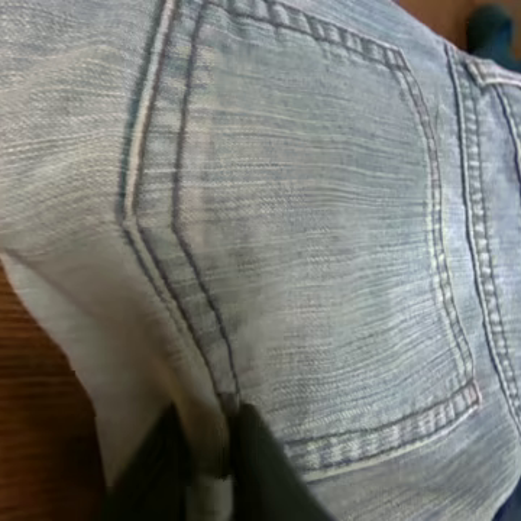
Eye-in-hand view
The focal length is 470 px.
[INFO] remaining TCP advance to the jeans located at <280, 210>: 4.2 cm
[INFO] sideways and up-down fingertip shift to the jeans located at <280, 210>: right: 1.7 cm, up: 3.1 cm
